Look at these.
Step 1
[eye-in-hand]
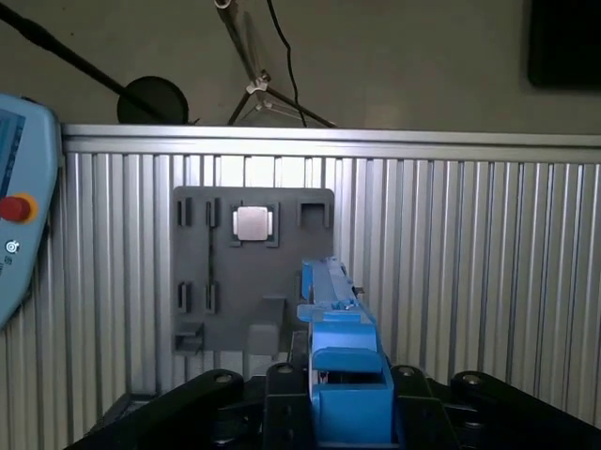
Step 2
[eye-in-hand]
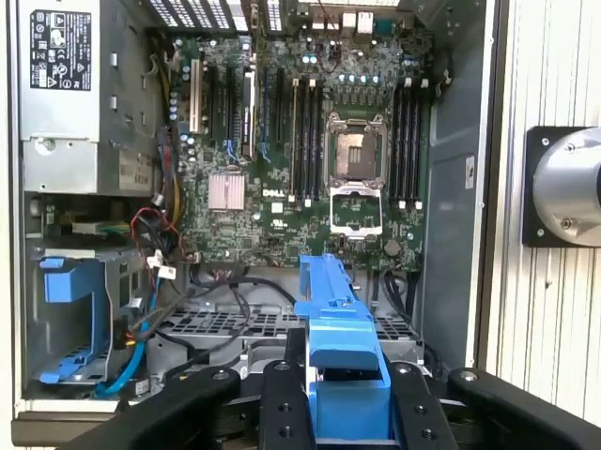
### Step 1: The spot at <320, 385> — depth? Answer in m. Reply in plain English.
Roughly 0.11 meters.

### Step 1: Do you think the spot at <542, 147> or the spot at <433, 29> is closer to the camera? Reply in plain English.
the spot at <542, 147>

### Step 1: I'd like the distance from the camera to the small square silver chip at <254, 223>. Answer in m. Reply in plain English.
I'd say 0.47 meters.

